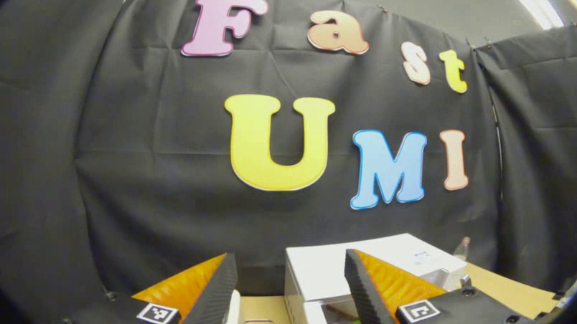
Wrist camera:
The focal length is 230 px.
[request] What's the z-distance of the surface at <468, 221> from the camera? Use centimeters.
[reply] 86.3 centimetres
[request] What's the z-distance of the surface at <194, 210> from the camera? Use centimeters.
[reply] 60.5 centimetres
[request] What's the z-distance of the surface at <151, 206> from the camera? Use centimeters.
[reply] 56.8 centimetres
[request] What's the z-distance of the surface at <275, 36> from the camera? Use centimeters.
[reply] 70.2 centimetres
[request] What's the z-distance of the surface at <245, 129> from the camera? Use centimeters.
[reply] 66.3 centimetres
